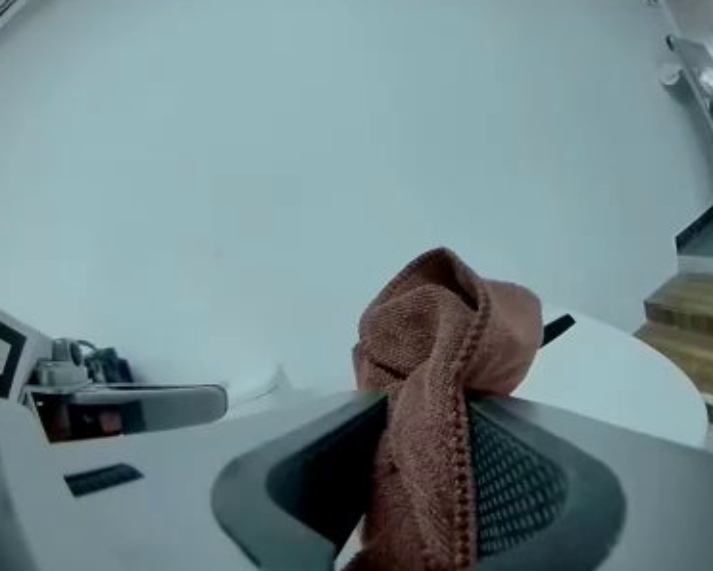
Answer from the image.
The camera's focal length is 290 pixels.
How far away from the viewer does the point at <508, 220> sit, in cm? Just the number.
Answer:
85.7
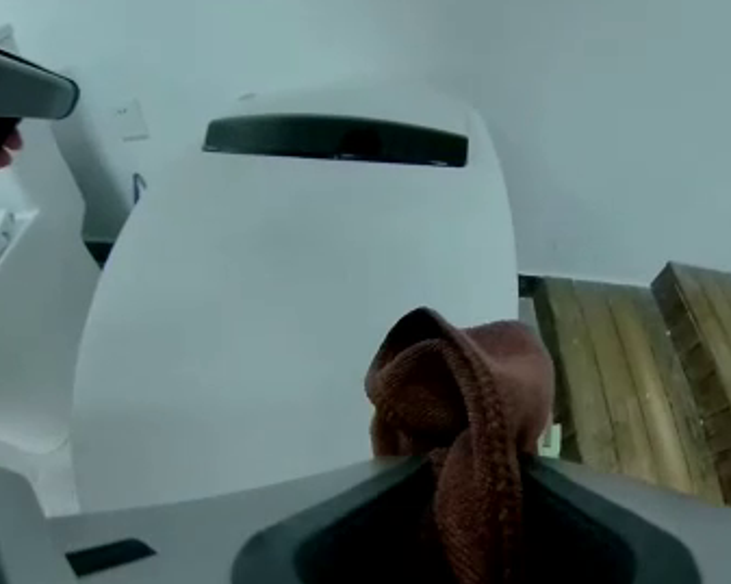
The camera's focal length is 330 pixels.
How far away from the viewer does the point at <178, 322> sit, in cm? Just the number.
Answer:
26.8
